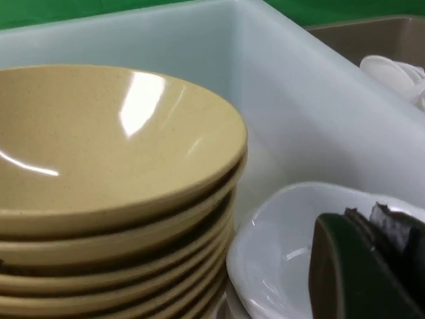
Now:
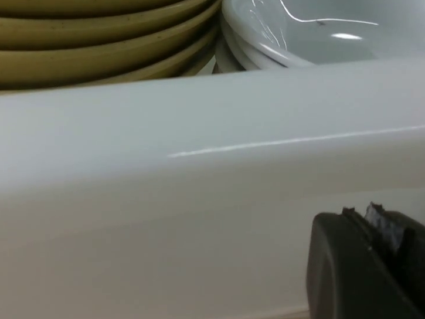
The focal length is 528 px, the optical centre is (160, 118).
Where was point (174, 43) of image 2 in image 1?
[192, 300]
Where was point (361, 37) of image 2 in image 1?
hidden
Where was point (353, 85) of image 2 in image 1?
out of view
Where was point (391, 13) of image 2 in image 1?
hidden
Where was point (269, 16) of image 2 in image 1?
[263, 258]
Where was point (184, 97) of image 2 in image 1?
out of view
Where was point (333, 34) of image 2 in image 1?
hidden
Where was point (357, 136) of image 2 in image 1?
out of view
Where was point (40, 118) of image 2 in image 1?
out of view
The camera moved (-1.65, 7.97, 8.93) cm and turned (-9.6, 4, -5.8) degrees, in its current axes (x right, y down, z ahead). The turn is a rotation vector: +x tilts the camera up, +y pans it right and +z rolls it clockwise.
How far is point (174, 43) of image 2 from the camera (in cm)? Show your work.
Same point in image 1: (192, 300)
Lens distortion: small
With the camera's turn undone = (192, 300) rotated by (9.6, -4, 5.8) degrees = (141, 206)
Disparity in y = 206 - 43 = 163 px
Pixels from centre = 206 - 118 = 88 px
Depth = (focal length * move down - pixels from centre * move ahead) / disparity = (528 * 7.97 - 88 * 8.93) / 163 = (4208.16 - 785.84) / 163 = 3422.32 / 163 = 21.0 cm
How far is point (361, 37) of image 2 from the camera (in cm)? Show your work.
Same point in image 1: hidden, so can't triangulate
Estimated depth: about 26.0 cm
